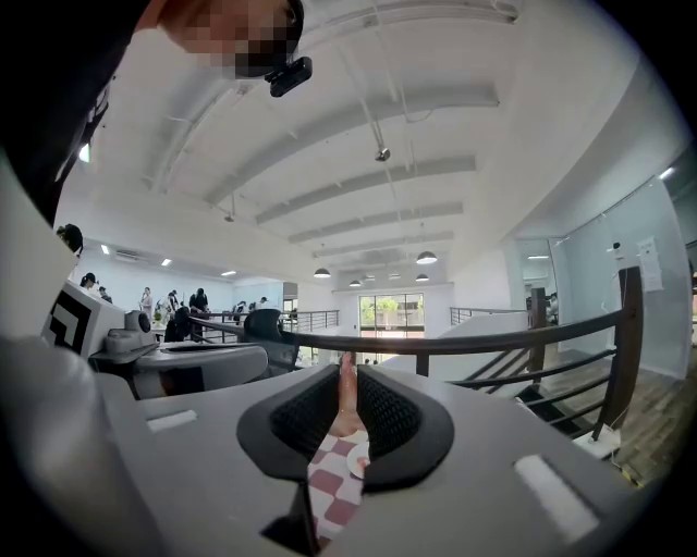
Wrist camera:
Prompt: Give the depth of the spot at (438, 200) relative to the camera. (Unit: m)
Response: around 3.61 m

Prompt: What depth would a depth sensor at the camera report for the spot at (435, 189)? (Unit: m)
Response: around 3.22 m

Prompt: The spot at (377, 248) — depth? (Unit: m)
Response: around 5.77 m

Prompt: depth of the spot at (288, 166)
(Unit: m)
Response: around 2.59 m

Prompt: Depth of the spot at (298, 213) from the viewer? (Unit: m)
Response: around 4.17 m

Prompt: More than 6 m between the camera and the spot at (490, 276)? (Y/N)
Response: N

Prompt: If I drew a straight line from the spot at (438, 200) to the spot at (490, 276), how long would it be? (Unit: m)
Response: around 2.22 m

